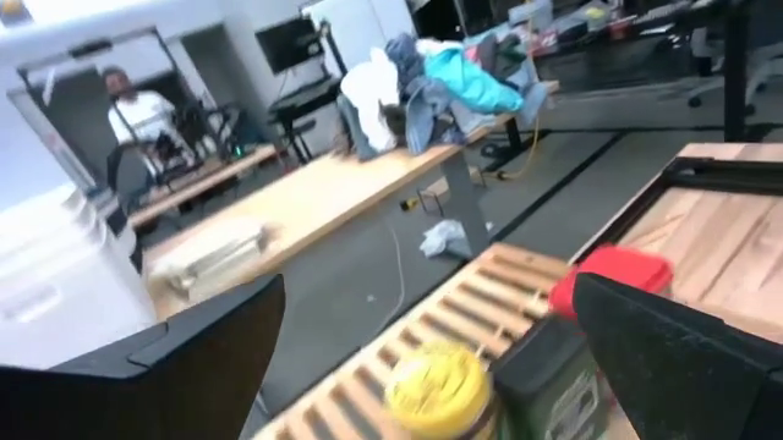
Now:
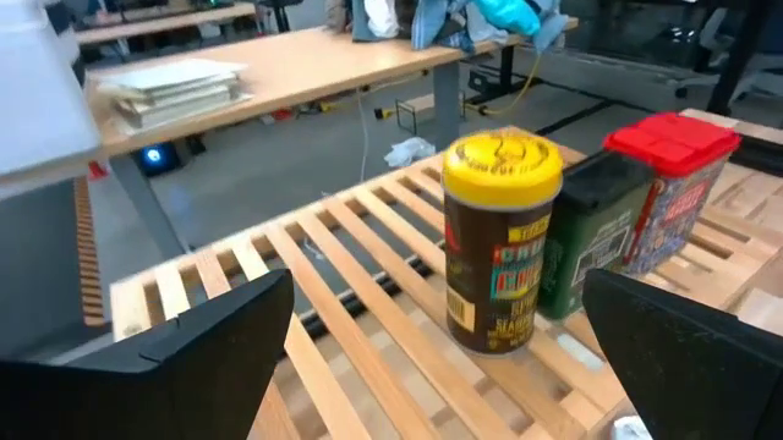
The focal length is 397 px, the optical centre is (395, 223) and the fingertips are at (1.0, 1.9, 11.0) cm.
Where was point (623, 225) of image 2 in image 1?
[583, 385]
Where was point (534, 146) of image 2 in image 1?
[455, 365]
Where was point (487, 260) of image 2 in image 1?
out of view
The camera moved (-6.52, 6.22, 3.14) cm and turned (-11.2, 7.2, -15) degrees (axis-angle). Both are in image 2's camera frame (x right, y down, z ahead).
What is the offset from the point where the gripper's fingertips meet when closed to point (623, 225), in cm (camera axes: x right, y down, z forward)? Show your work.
In image 1: (583, 385)
Lens distortion: small
With the camera's turn undone = (583, 385) rotated by (11.2, -7.2, 15) degrees = (483, 328)
Parallax in x = 483 - 623 = -140 px
Pixels from centre = 483 - 395 = 88 px
Depth = (focal length * move right - pixels from centre * move ahead) / parallax = (397 * (-6.52) - 88 * 3.14) / (-140) = (-2588.44 - 276.32) / (-140) = -2864.76 / (-140) = 20.5 cm
Right of the camera = (x - centre x) * depth / focal length = (623 - 395) * 20.5 / 397 = 11.8 cm
Down from the camera = (y - centre y) * depth / focal length = (225 - 223) * 20.5 / 397 = 0.1 cm
Offset = (right, down, depth) - fingertips = (11.8, 0.1, 20.5) - (1.0, 1.9, 11.0) = (10.8, -1.8, 9.5) cm
Would closing now pinch that exact spot? no
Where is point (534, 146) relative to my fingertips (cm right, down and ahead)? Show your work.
In image 1: (455, 365)
Lens distortion: small
With the camera's turn undone = (455, 365) rotated by (11.2, -7.2, 15) degrees = (377, 286)
Parallax in x = 377 - 534 = -157 px
Pixels from centre = 377 - 395 = -18 px
Depth = (focal length * move right - pixels from centre * move ahead) / parallax = (397 * (-6.52) - (-18) * 3.14) / (-157) = (-2588.44 - (-56.52)) / (-157) = -2531.92 / (-157) = 16.1 cm
Right of the camera = (x - centre x) * depth / focal length = (534 - 395) * 16.1 / 397 = 5.6 cm
Down from the camera = (y - centre y) * depth / focal length = (146 - 223) * 16.1 / 397 = -3.1 cm
Offset = (right, down, depth) - fingertips = (5.6, -3.1, 16.1) - (1.0, 1.9, 11.0) = (4.6, -5.0, 5.1) cm
Would closing now pinch that exact spot? no
